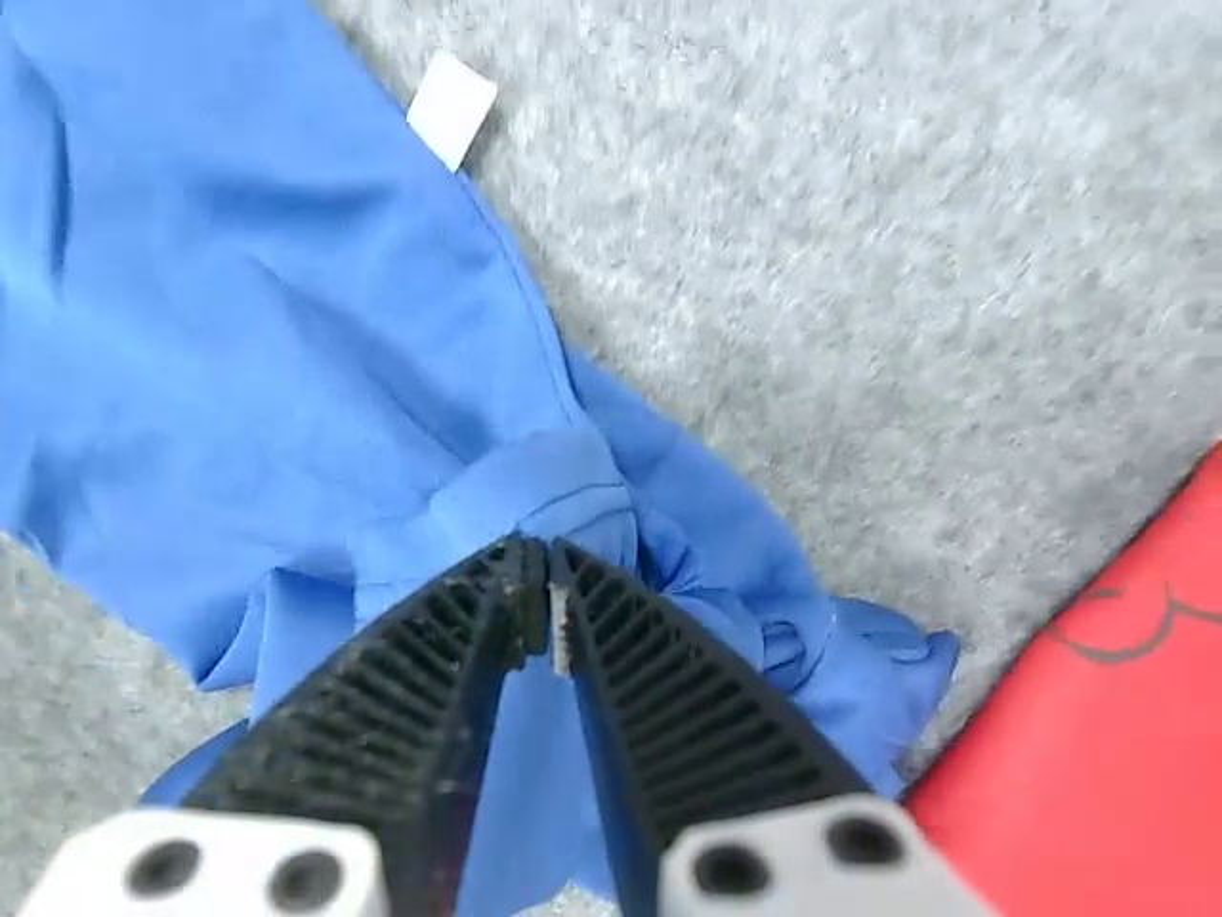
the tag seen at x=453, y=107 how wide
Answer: 0.015 meters
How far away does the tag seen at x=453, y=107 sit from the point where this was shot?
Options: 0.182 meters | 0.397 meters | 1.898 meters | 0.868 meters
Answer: 0.182 meters
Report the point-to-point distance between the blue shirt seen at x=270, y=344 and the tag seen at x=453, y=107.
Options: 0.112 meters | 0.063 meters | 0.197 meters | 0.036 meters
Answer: 0.063 meters
